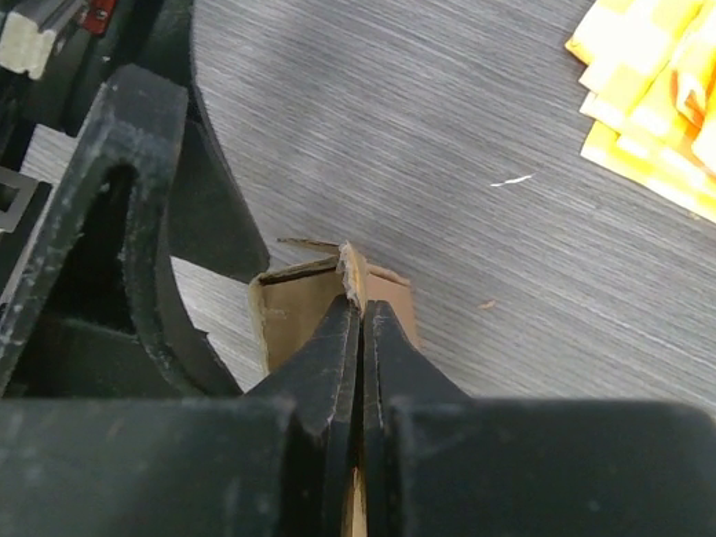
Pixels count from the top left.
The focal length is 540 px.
Q: whether the spot at pixel [159, 394] is farther from the viewer than the spot at pixel [519, 159]
A: no
Q: For this image, determine the depth of the spot at pixel [256, 306].
A: about 0.158 meters
Q: From where this photo was taken, how far away is the spot at pixel [515, 263]?
A: about 0.280 meters
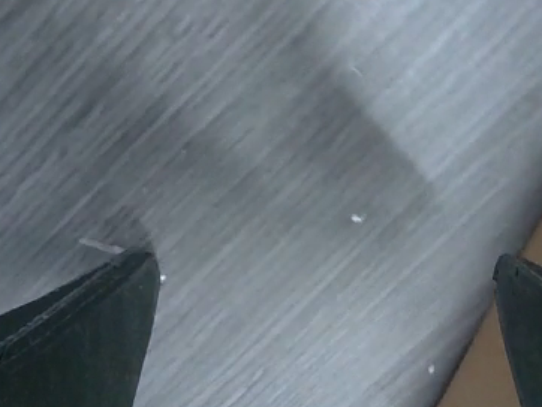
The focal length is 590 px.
Q: whether the spot at pixel [526, 323] is farther from the viewer than the spot at pixel [394, 77]
A: no
Q: For this image, determine the depth of the spot at pixel [514, 147].
A: about 0.164 meters
Q: From where this photo was taken, how far away is the spot at pixel [500, 162]?
A: about 0.165 meters
